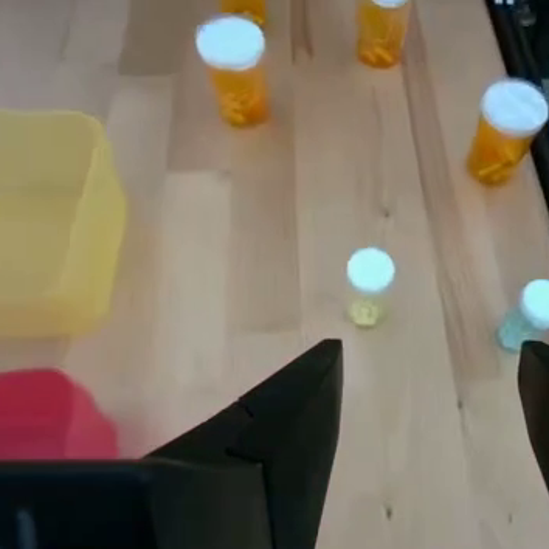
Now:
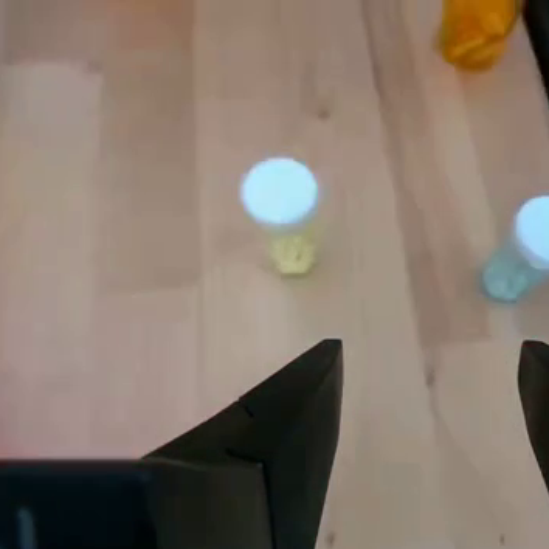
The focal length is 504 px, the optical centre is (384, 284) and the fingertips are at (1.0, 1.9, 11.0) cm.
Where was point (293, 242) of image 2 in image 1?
[366, 303]
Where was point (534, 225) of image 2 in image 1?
[534, 298]
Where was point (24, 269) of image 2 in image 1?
[179, 311]
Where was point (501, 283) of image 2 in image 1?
[511, 338]
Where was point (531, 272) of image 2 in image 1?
[532, 330]
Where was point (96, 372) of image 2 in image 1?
[227, 385]
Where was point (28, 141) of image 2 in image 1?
[181, 225]
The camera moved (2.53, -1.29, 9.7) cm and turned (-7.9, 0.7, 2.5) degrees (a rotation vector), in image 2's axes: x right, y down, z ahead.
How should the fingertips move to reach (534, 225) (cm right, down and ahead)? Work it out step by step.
Same point in image 1: (534, 298)
Lens distortion: small
Without the rotation = (534, 298) rotated by (7.9, -0.7, -2.5) degrees = (527, 222)
Parallax in x = 527 - 534 = -7 px, too small to triangulate
Depth ≈ 18.3 cm
Right of the camera = (x - centre x) · depth / focal length = (534 - 384) · 18.3 / 504 = 5.4 cm
Down from the camera = (y - centre y) · depth / focal length = (225 - 284) · 18.3 / 504 = -2.1 cm
From the fingertips = (right, down, depth) - fingertips = (5.4, -2.1, 18.3) - (1.0, 1.9, 11.0) = (4.4, -4.0, 7.3) cm
Between the fingers? no
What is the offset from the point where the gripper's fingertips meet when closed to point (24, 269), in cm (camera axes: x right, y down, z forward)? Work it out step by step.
Same point in image 1: (179, 311)
Lens distortion: small
Without the rotation = (179, 311) rotated by (7.9, -0.7, -2.5) degrees = (171, 250)
Parallax in x = 171 - 24 = 147 px
Pixels from centre = 171 - 384 = -213 px
Depth = (focal length · move right - pixels from centre · move ahead) / parallax = (504 · 2.53 - (-213) · 9.7) / 147 = (1275.12 - (-2066.1)) / 147 = 3341.22 / 147 = 22.7 cm
Right of the camera ≈ -16.4 cm
Down from the camera ≈ -0.7 cm
From the fingertips = (right, down, depth) - fingertips = (-16.4, -0.7, 22.7) - (1.0, 1.9, 11.0) = (-17.4, -2.6, 11.7) cm
Between the fingers? no
